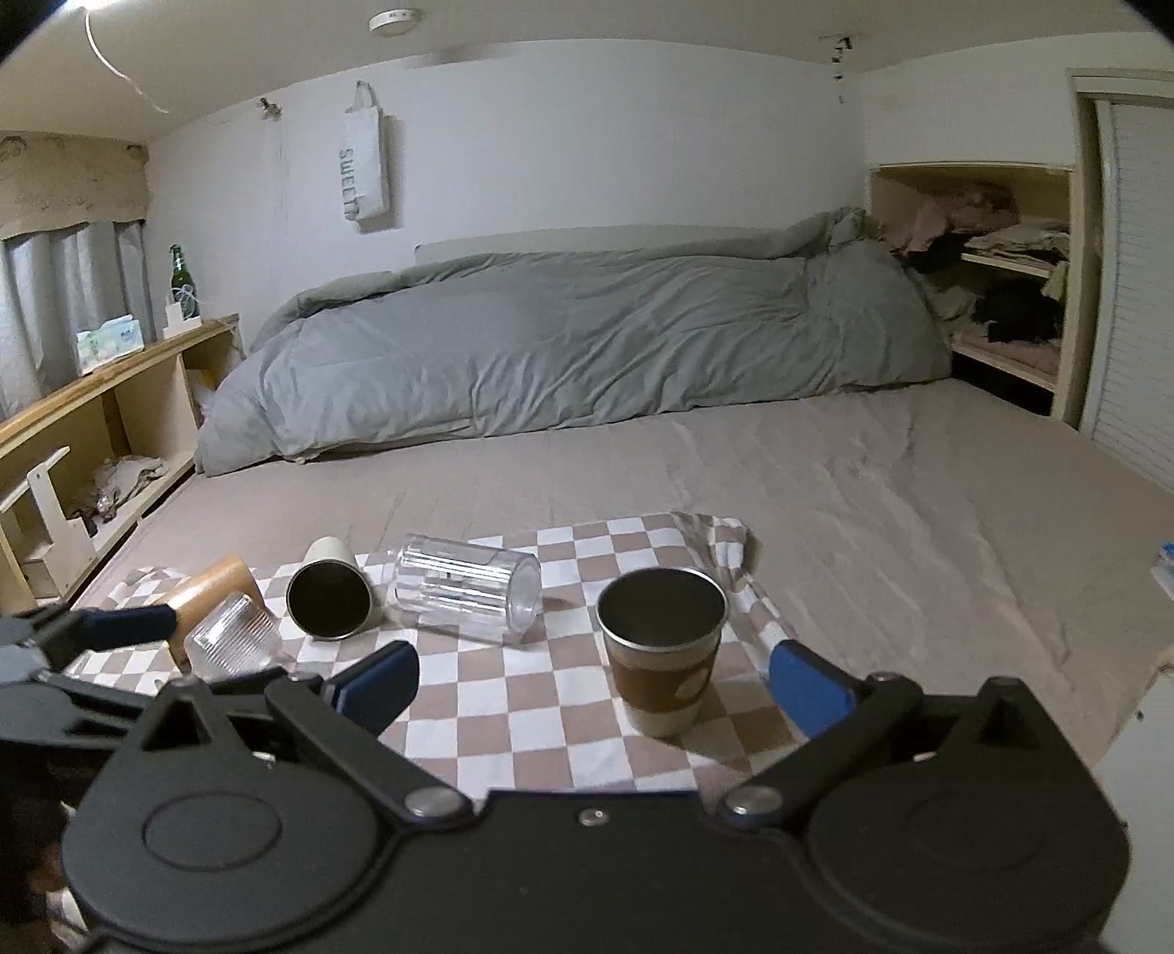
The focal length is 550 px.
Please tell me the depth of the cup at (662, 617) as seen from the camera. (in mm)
339
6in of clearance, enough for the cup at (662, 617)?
Yes
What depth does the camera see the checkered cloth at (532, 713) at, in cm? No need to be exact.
40
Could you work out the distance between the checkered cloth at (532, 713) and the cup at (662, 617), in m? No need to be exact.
0.14
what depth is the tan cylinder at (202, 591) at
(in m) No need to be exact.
0.44
